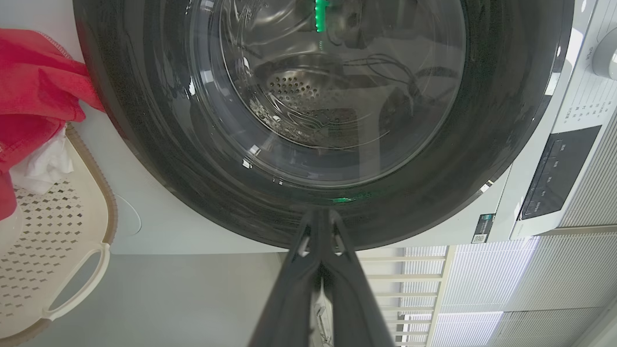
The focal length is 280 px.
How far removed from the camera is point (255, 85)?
39.0cm

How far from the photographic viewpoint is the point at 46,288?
1.219 feet

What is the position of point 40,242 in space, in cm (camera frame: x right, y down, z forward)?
(-40.0, 10.3, 42.5)

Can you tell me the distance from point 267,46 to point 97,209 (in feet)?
1.169

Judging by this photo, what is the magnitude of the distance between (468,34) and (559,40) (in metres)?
0.088

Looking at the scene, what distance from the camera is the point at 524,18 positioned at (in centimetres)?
26.2

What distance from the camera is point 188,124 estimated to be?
1.220 feet

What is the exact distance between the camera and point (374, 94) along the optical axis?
375mm

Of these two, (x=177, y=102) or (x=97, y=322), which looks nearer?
(x=177, y=102)

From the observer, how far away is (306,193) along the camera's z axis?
0.432 metres

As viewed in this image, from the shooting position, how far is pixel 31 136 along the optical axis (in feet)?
1.070

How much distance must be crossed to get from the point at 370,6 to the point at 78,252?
1.734 ft

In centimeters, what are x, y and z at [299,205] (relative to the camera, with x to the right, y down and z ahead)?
(-1.3, 5.0, 43.0)

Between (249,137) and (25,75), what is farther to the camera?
(249,137)

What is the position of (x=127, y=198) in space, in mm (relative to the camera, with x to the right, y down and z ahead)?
(-298, 42, 478)

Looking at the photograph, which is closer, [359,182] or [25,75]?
[25,75]

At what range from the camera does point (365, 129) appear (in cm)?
39.7

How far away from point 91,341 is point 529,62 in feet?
2.752

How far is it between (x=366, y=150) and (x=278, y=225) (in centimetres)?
17.1

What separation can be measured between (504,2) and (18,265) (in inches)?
26.90

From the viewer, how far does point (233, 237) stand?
0.471 m
